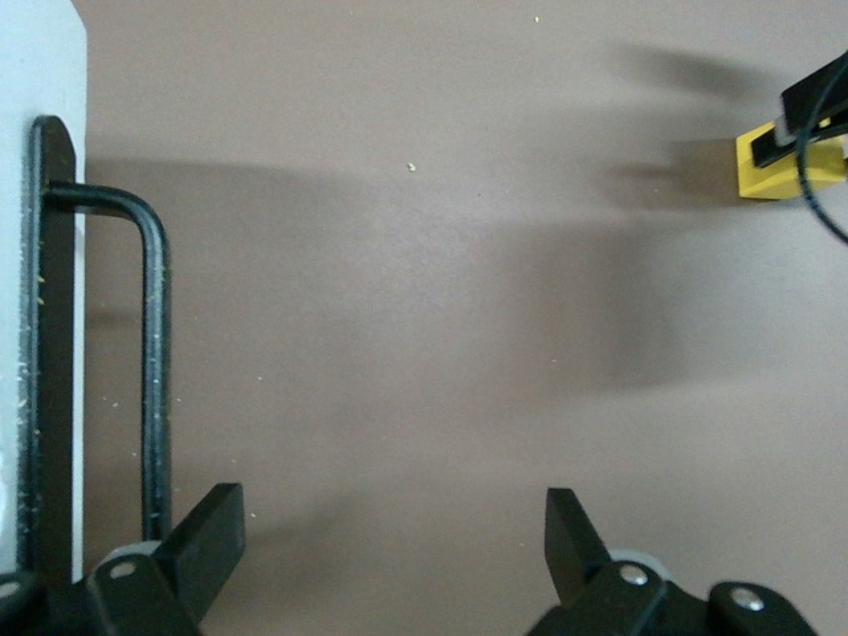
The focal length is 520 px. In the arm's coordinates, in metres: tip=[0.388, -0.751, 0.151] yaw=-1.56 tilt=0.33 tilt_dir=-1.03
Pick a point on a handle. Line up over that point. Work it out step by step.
Handle: pixel (157, 358)
Going straight down, the gripper lands at: (340, 444)
Gap right in the picture ~ -0.072 m
Gap up in the picture ~ 0.052 m
Picture right, in the arm's axes = (cos(yaw), sin(yaw)) = (cos(-1.56), sin(-1.56)) = (0.011, -1.000)
Picture up, in the arm's axes = (-sin(yaw), cos(yaw)) = (1.000, 0.011)
Move = gap right * picture right + gap up * picture up = -0.072 * (0.011, -1.000) + 0.052 * (1.000, 0.011) = (0.051, 0.073) m
Target = tip + move = (0.388, -0.751) + (0.051, 0.073) = (0.439, -0.678) m
Distance to move = sqrt(0.051**2 + 0.073**2) = 0.089 m
Lined up before moving (within 0.02 m)? 0.089 >= 0.02, so no
